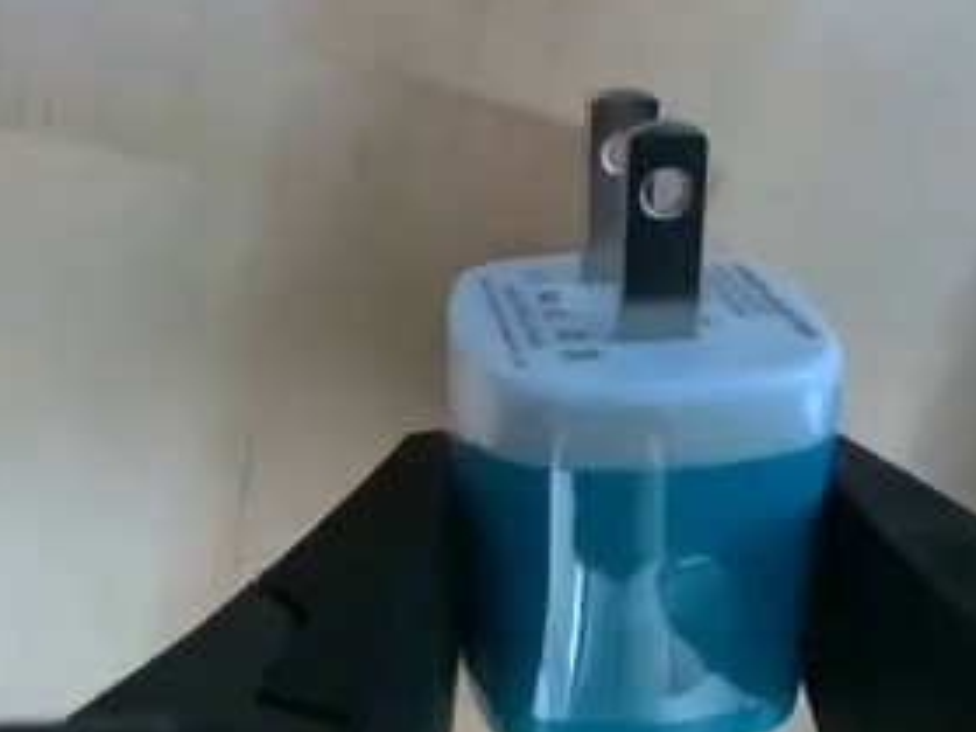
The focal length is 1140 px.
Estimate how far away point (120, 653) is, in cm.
13.2
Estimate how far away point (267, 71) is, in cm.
11.2
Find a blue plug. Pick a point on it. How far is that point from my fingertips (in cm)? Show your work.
Where the fingertips would meet: pixel (647, 491), depth ≈ 10.9 cm
Blue plug: pixel (648, 366), depth ≈ 9.0 cm
Forward = object depth − fingertip depth = 9.0 − 10.9 = -1.9 cm
Right of the fingertips ≈ -0.2 cm
Down from the fingertips ≈ -1.3 cm
Straight-line distance = √(forward² + right² + down²) = √((-1.9)² + (-0.2)² + (-1.3)²) = 2.3 cm
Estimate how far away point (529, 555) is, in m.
0.091
